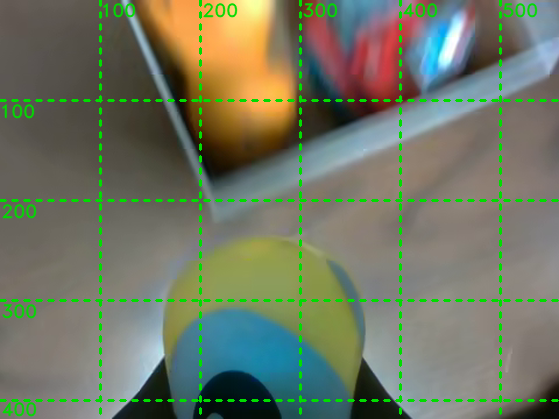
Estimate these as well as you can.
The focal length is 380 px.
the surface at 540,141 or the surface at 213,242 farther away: the surface at 540,141
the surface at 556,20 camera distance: 31cm
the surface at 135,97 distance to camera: 25cm
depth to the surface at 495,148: 29cm
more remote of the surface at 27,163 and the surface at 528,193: the surface at 528,193
